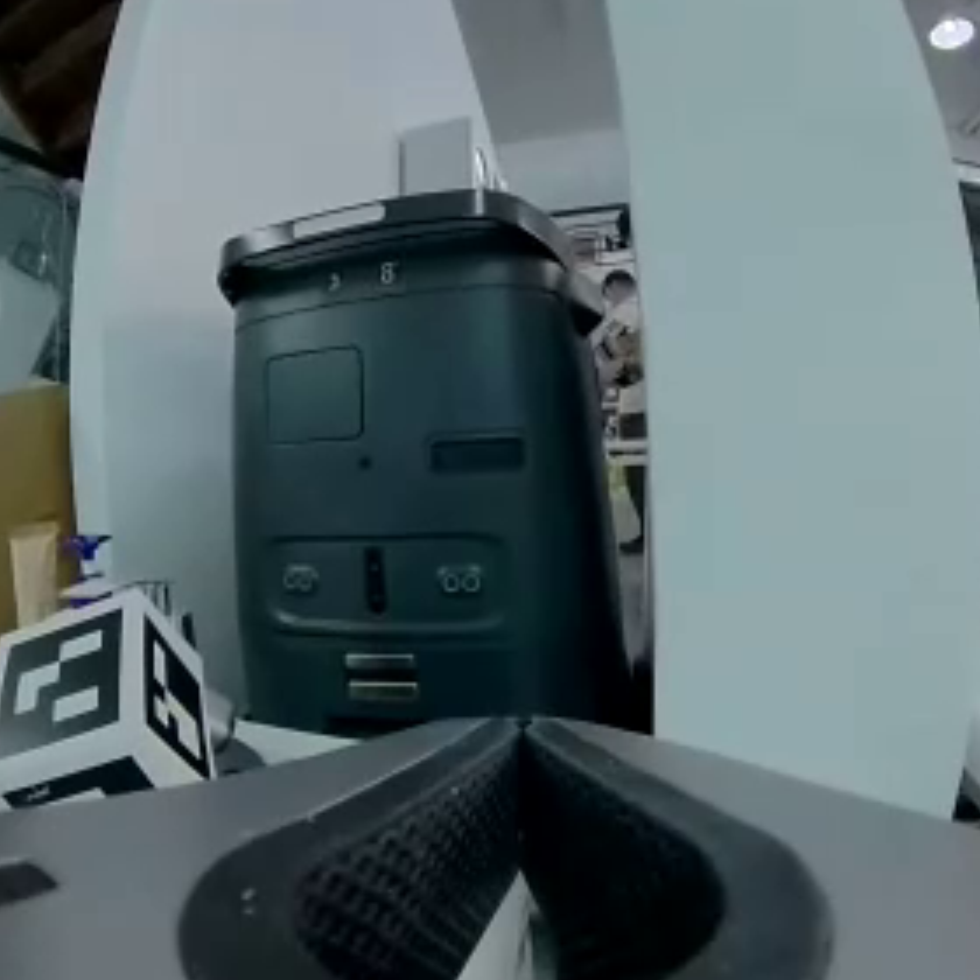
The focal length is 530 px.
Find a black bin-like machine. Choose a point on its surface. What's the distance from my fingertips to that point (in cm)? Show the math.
Where the fingertips would meet: at (487, 715), depth ≈ 10.7 cm
Black bin-like machine: at (428, 565), depth ≈ 66.8 cm
Ahead = object depth - fingertip depth = 66.8 - 10.7 = 56.1 cm
Right of the fingertips ≈ -11.1 cm
Down from the fingertips ≈ 7.4 cm
Total distance = √(ahead² + right² + down²) = √(56.1² + (-11.1)² + 7.4²) = 57.7 cm
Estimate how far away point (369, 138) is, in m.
1.571
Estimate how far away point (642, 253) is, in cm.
29.1
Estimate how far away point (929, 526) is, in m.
0.268
